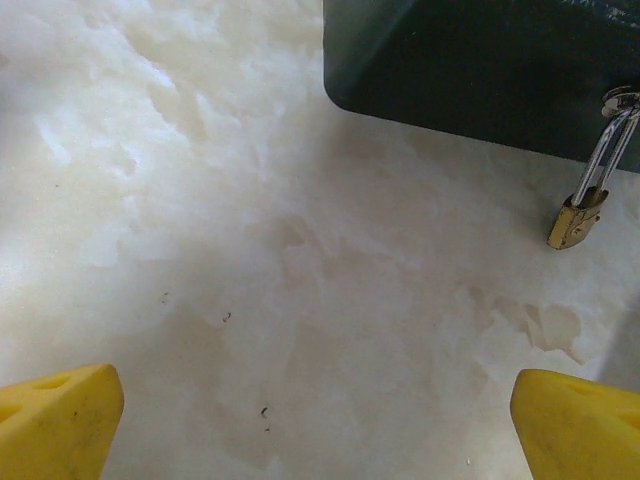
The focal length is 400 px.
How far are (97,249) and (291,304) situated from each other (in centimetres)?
7.2

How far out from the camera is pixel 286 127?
0.169m

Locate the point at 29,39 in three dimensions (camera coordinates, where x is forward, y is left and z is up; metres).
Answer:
(0.139, 0.101, 0.073)

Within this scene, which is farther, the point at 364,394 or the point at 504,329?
the point at 504,329

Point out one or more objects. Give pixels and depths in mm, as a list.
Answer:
- dark-blue box (480, 60): 145 mm
- padlock (575, 222): 194 mm

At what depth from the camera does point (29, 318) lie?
122 millimetres

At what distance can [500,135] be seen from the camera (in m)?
0.204

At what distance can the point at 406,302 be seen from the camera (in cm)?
17.3

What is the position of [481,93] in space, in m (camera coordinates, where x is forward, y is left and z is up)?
(0.166, -0.071, 0.064)

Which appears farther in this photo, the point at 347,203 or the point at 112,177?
the point at 347,203

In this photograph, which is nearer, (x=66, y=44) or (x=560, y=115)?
(x=66, y=44)

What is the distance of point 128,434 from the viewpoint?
12.6cm

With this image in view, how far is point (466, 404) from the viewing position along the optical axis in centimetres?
17.4

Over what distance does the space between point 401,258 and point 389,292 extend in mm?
17

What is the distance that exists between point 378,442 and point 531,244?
0.131 m

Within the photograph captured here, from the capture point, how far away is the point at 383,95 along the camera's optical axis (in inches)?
6.68

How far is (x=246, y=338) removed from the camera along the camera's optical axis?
14.5 cm

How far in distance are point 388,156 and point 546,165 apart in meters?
0.107
